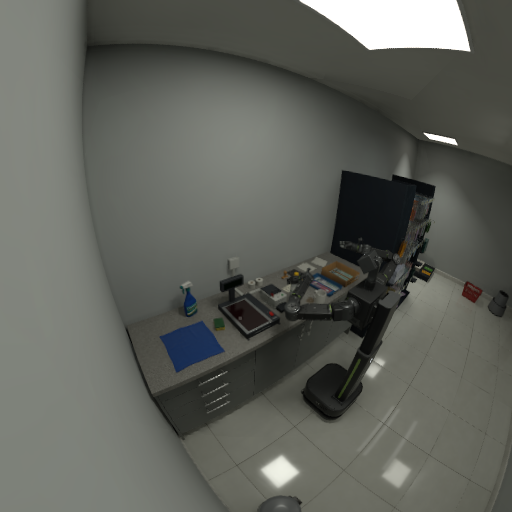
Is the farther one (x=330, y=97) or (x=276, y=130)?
(x=330, y=97)

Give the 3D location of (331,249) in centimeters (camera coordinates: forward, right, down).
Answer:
(264.6, 89.8, -7.7)

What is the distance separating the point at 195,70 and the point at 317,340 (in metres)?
2.363

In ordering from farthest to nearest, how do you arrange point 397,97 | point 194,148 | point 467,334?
point 467,334 → point 397,97 → point 194,148

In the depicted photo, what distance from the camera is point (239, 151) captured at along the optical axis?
4.816ft

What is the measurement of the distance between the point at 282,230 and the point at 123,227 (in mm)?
1309

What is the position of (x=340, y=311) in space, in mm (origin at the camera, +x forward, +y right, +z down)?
(1185, 464, 305)

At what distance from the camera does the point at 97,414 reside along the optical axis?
0.193 metres

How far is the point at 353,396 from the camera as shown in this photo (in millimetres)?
1598

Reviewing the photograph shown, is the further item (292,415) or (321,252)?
(321,252)

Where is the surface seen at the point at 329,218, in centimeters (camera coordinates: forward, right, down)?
(240.9, 80.2, -40.9)

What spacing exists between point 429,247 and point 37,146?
5602 mm

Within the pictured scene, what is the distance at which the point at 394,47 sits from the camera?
2.201ft

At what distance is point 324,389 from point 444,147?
15.778 feet

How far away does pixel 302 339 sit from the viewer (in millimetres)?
1820

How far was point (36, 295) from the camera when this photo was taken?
0.158 m

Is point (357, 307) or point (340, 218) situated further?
point (340, 218)

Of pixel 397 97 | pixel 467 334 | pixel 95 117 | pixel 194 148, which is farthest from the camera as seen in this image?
pixel 467 334

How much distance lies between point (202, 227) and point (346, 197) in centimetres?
159.5

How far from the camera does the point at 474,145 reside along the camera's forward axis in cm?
215.0

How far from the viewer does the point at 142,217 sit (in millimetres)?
1247

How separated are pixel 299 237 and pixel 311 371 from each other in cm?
138.7

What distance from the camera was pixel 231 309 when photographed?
1589 millimetres
